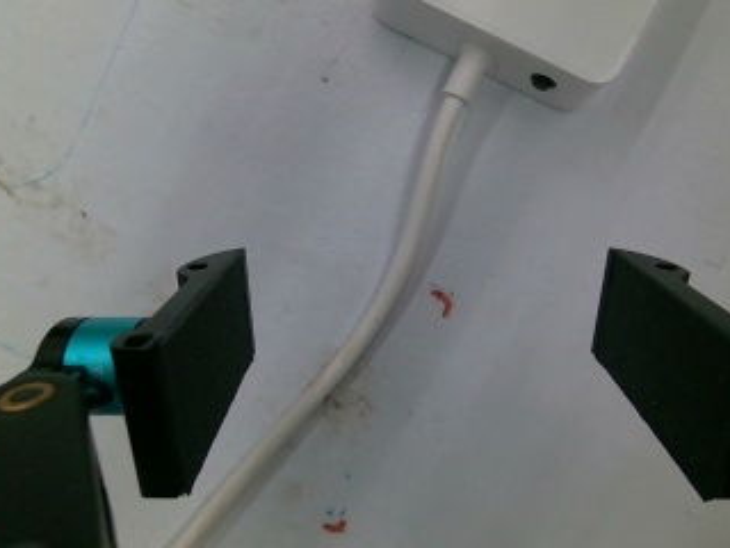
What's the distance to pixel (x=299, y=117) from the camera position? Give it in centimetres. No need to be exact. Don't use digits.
Eighteen centimetres.

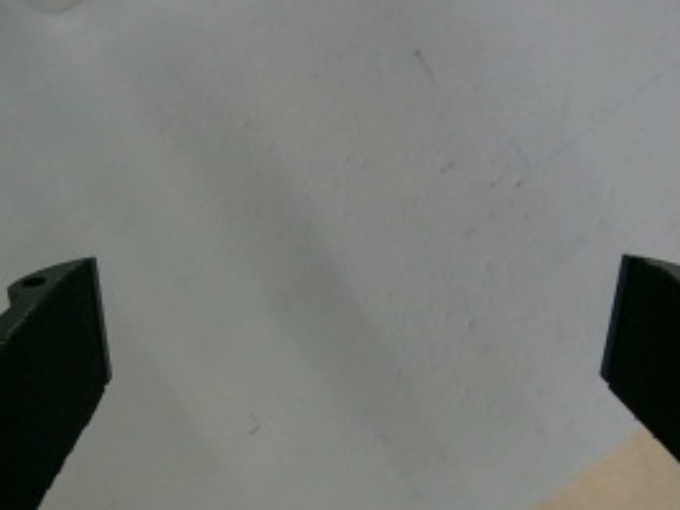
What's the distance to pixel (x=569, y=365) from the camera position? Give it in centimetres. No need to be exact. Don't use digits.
Twenty-four centimetres.

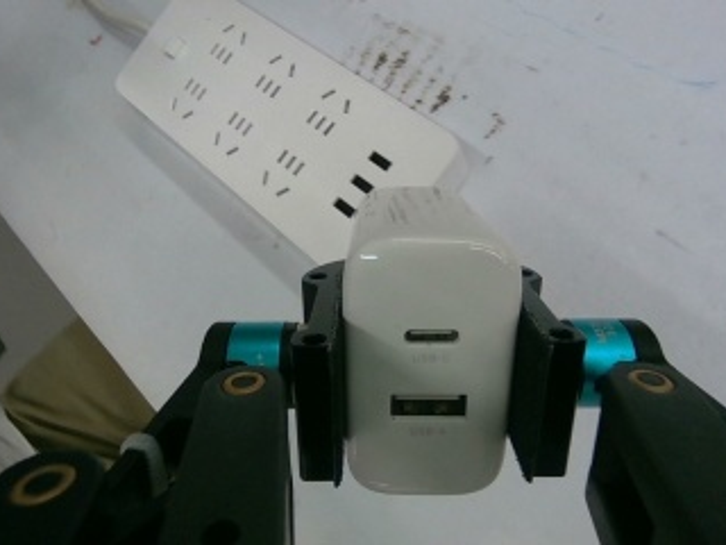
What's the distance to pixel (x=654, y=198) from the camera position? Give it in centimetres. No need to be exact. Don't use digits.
Twenty-two centimetres.

